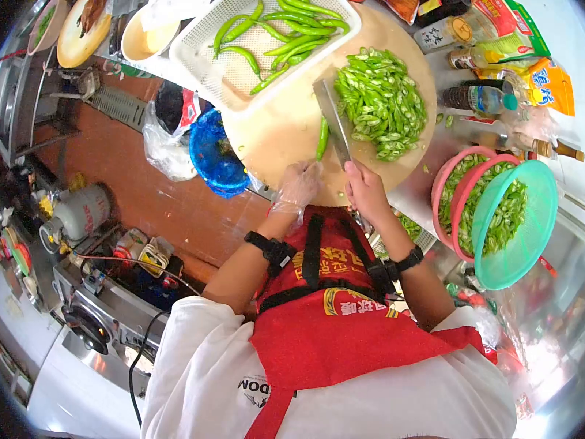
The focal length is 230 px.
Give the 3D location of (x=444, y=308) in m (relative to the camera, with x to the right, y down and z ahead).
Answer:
(0.254, 0.154, 0.296)

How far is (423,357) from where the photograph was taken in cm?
19.4

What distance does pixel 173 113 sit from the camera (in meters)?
0.888

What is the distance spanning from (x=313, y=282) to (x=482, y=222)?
32.2 cm

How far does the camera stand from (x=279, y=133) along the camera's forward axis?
43.3 cm

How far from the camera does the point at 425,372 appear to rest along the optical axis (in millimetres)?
176

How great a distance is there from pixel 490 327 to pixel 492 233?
0.483 meters

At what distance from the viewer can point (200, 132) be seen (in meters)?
0.934

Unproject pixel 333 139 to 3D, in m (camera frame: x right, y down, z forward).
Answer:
(0.082, -0.164, 0.435)

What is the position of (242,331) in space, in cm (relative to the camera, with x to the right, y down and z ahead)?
(-6.6, 14.6, 26.3)

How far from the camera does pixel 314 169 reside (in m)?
0.421

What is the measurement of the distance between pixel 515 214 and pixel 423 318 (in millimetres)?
333

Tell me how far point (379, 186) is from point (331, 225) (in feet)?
0.755

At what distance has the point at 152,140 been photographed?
99.3cm

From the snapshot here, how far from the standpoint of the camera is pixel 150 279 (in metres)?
1.335

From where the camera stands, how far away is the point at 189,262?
62.43 inches

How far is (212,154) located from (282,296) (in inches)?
32.54
